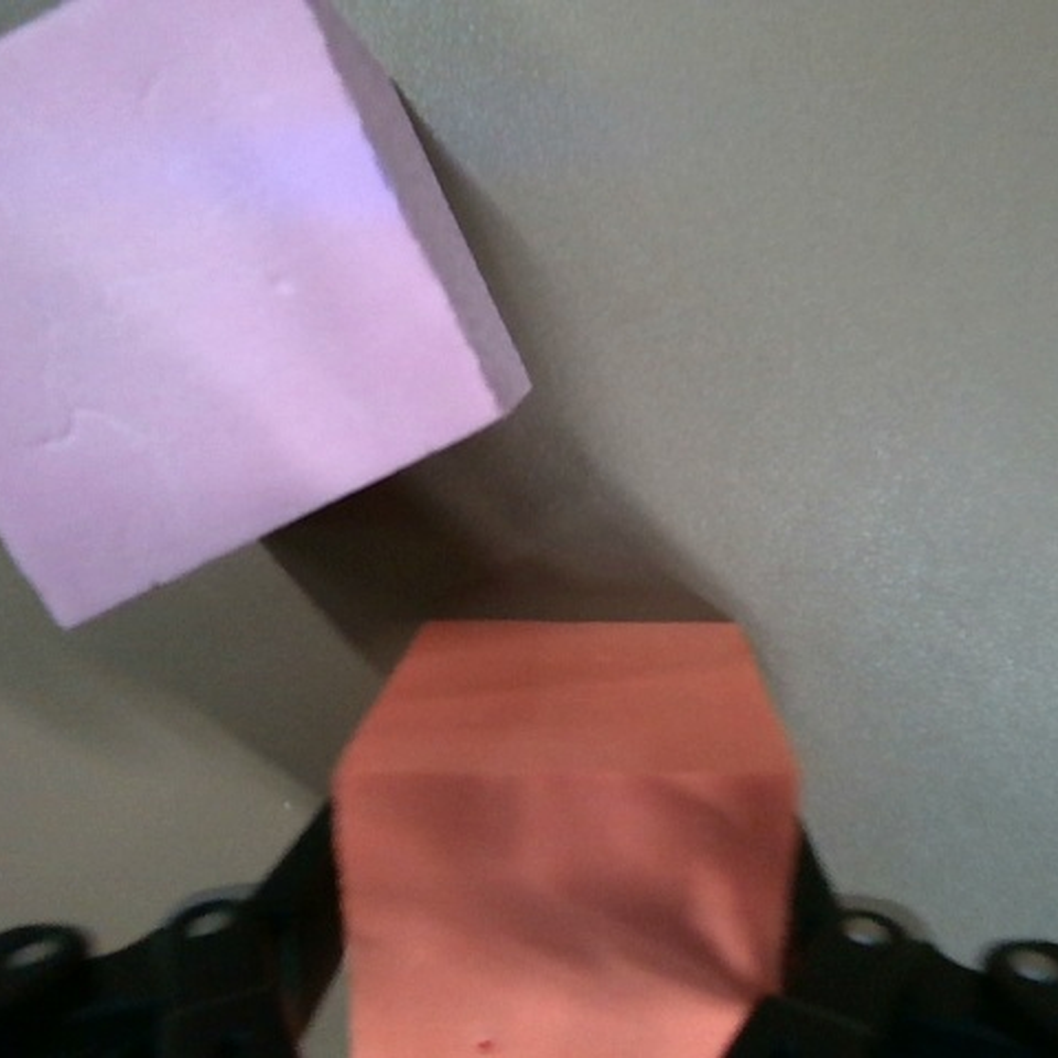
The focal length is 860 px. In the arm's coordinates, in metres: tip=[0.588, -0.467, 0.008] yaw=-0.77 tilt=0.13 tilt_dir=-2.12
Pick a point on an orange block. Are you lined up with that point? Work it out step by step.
Orange block: at (565, 827)
Where the gripper would land: (563, 823)
Error right in the picture ≈ 0.003 m
Error up in the picture ≈ 0.038 m
Picture right, in the arm's axes = (cos(yaw), sin(yaw)) = (cos(-0.77), sin(-0.77)) = (0.718, -0.696)
Picture up, in the arm's axes = (-sin(yaw), cos(yaw)) = (0.696, 0.718)
Move = error right × picture right + error up × picture up = 0.003 × (0.718, -0.696) + 0.038 × (0.696, 0.718) = (0.029, 0.025) m
New position = tip + move = (0.588, -0.467) + (0.029, 0.025) = (0.617, -0.442) m
Length of the move = √(0.029² + 0.025²) = 0.038 m
Lined up (within 0.02 m)? 0.038 ≥ 0.02, so no
